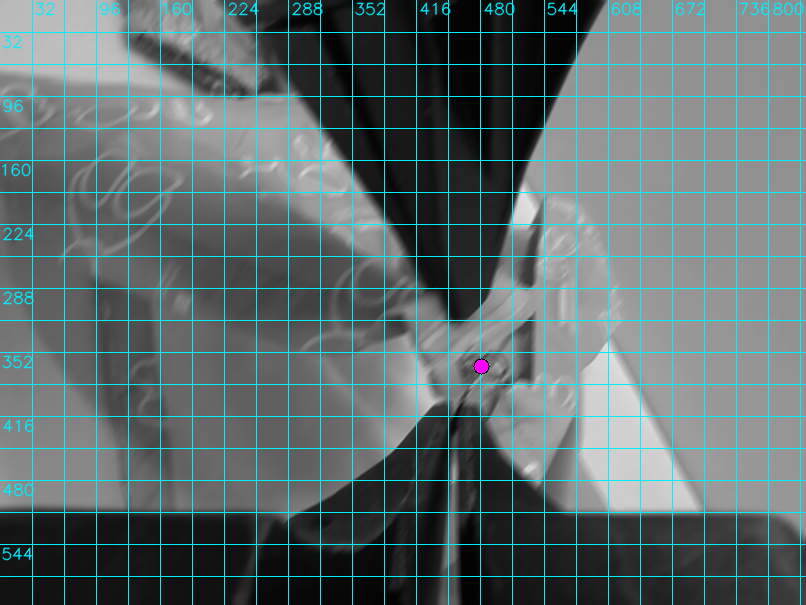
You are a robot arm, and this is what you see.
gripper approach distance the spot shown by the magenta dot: 0.7 in
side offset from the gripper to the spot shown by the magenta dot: right: 0.3 in
